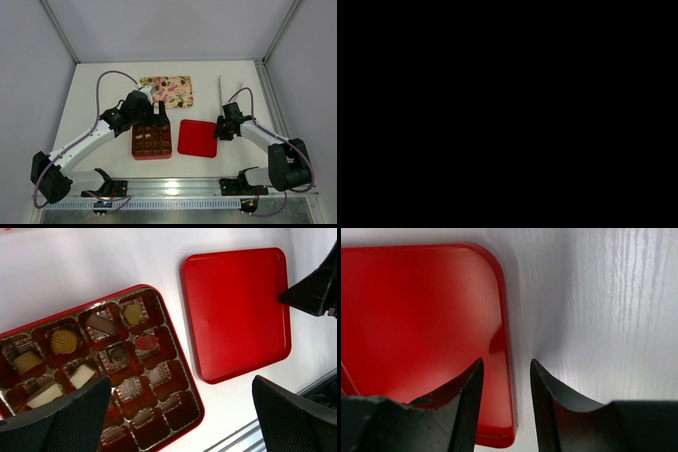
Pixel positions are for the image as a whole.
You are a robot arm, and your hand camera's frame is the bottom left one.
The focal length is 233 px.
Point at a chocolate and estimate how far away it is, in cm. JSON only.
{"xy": [63, 338], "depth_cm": 24.6}
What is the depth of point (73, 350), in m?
0.253
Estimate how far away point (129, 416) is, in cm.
26.1
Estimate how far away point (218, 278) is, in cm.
33.5
